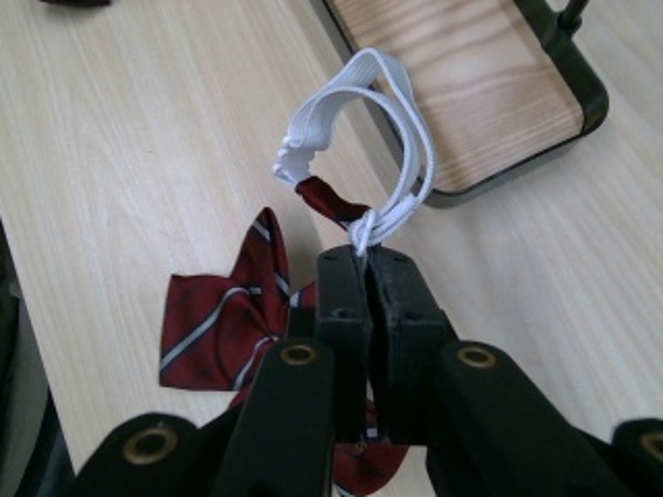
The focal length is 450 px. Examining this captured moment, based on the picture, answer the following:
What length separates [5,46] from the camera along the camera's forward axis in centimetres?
28.6

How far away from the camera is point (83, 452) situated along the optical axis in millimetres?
240

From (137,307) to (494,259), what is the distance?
0.647 feet

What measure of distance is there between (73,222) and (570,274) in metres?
0.280

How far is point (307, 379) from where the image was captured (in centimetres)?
6.5

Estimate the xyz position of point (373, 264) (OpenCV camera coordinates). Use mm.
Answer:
(10, 4, 103)

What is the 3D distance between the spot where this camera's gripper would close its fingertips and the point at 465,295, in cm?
14.2

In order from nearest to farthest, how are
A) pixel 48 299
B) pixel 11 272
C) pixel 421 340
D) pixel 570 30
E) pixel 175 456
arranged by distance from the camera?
1. pixel 175 456
2. pixel 421 340
3. pixel 570 30
4. pixel 48 299
5. pixel 11 272

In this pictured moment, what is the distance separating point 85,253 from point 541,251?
254 mm

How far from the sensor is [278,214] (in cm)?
25.2

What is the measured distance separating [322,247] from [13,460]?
0.282 meters

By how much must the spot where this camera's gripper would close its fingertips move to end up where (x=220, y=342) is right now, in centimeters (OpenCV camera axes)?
(-6.1, 4.1, 11.3)

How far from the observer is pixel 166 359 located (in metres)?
0.233

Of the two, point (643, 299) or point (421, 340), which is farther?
point (643, 299)

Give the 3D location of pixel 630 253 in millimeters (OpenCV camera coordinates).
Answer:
(153, 3, 234)

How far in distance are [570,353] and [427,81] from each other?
16.0cm

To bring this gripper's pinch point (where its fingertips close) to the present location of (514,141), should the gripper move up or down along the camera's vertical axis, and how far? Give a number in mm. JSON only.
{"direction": "up", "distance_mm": 62}

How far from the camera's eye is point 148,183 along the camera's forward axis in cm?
26.2

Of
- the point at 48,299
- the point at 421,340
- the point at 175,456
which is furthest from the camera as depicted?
the point at 48,299

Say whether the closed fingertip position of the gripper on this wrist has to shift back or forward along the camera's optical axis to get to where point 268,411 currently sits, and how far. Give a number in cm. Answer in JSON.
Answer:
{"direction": "back", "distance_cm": 5.4}

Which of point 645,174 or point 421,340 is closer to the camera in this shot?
point 421,340

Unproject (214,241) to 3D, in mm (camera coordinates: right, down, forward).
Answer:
(-66, -4, 253)

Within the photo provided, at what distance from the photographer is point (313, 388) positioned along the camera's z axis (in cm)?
6.4

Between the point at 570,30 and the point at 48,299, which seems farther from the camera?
the point at 48,299

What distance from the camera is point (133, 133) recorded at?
268 mm

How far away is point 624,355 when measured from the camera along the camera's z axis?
8.94 inches

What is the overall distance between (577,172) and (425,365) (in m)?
0.211
